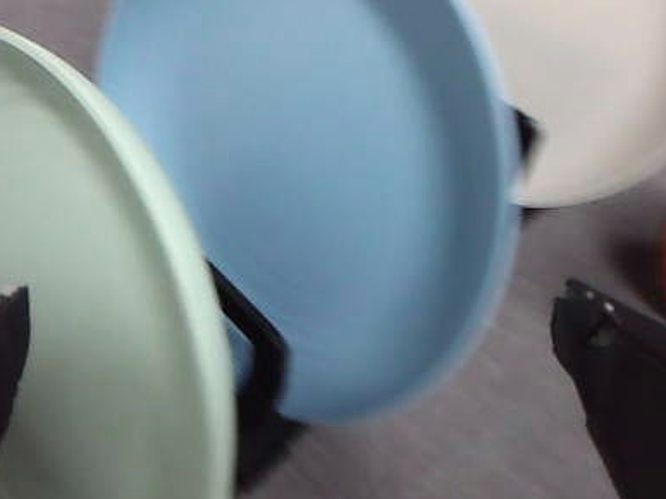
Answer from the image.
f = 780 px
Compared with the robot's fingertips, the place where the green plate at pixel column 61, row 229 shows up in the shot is higher.
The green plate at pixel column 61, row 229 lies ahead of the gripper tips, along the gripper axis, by 10.9cm.
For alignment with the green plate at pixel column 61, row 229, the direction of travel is left.
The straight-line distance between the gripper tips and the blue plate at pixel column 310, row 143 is 18.1cm.
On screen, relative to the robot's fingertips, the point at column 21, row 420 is lower.
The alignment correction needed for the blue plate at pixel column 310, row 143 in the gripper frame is 0.6cm to the right and 3.4cm down.
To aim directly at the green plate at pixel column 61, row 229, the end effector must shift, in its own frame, down.
